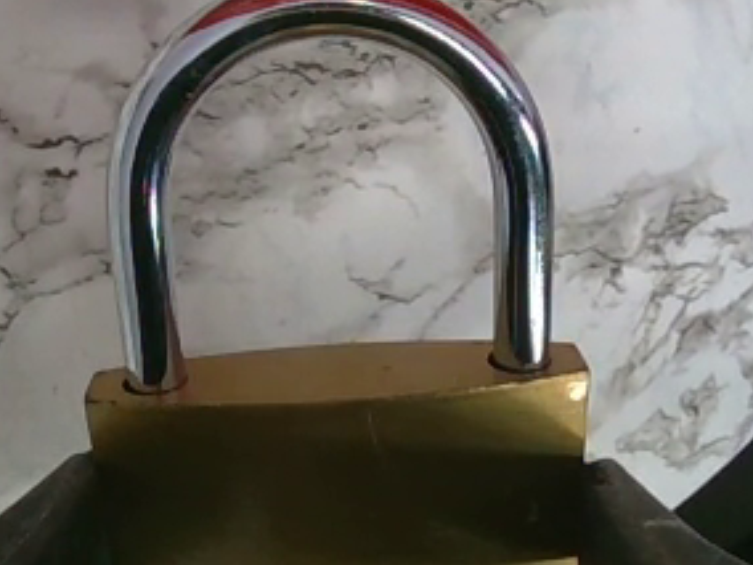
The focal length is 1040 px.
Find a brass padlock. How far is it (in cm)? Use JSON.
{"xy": [351, 515], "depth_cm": 13.9}
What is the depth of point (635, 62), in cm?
32.8
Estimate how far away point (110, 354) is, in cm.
23.7
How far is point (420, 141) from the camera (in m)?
0.278
